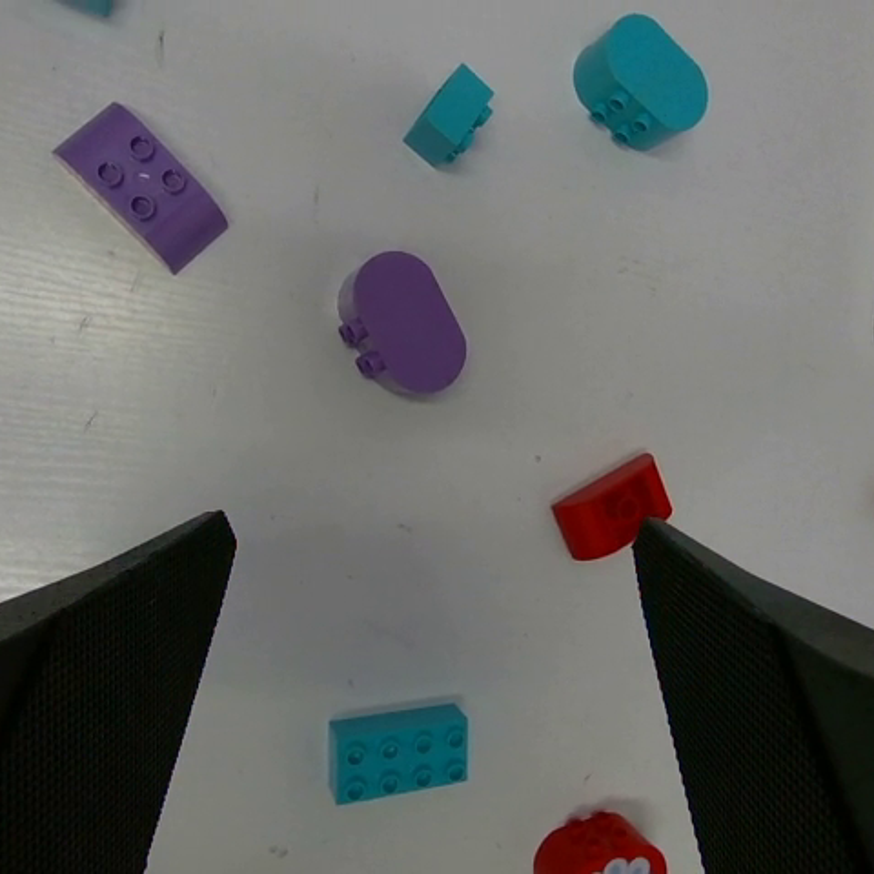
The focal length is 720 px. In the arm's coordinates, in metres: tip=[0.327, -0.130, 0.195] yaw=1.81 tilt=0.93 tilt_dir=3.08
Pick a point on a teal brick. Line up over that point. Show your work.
Teal brick: pixel (401, 752)
Where the gripper would land: (298, 476)
Offset right in the image: about 0.045 m
Offset up in the image: about -0.126 m
Image right, in the arm's axes = (cos(yaw), sin(yaw)) = (cos(1.81), sin(1.81)) = (-0.237, 0.972)
Image up, in the arm's axes = (-sin(yaw), cos(yaw)) = (-0.972, -0.237)
Move = offset right * image right + offset up * image up = 0.045 * (-0.237, 0.972) + (-0.126) * (-0.972, -0.237) = (0.112, 0.074) m
Goal = tip + move = (0.327, -0.130) + (0.112, 0.074) = (0.439, -0.056) m
Distance to move = sqrt(0.112^2 + 0.074^2) = 0.134 m
Lined up already (within 0.02 m)? 0.134 >= 0.02, so no
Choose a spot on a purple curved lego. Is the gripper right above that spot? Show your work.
Purple curved lego: pixel (141, 184)
Where the gripper would land: (298, 476)
Offset right in the image: about -0.065 m
Offset up in the image: about 0.114 m
Image right, in the arm's axes = (cos(yaw), sin(yaw)) = (cos(1.81), sin(1.81)) = (-0.237, 0.972)
Image up, in the arm's axes = (-sin(yaw), cos(yaw)) = (-0.972, -0.237)
Move = offset right * image right + offset up * image up = -0.065 * (-0.237, 0.972) + 0.114 * (-0.972, -0.237) = (-0.095, -0.090) m
Goal = tip + move = (0.327, -0.130) + (-0.095, -0.090) = (0.232, -0.220) m
Distance to move = sqrt((-0.095)^2 + (-0.090)^2) = 0.131 m
Lined up (within 0.02 m)? 0.131 >= 0.02, so no
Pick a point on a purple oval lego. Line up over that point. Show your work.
Purple oval lego: pixel (406, 323)
Where the gripper would land: (298, 476)
Offset right in the image: about 0.040 m
Offset up in the image: about 0.065 m
Image right, in the arm's axes = (cos(yaw), sin(yaw)) = (cos(1.81), sin(1.81)) = (-0.237, 0.972)
Image up, in the arm's axes = (-sin(yaw), cos(yaw)) = (-0.972, -0.237)
Move = offset right * image right + offset up * image up = 0.040 * (-0.237, 0.972) + 0.065 * (-0.972, -0.237) = (-0.073, 0.023) m
Goal = tip + move = (0.327, -0.130) + (-0.073, 0.023) = (0.254, -0.107) m
Distance to move = sqrt((-0.073)^2 + 0.023^2) = 0.077 m
Lined up already (within 0.02 m)? 0.077 >= 0.02, so no
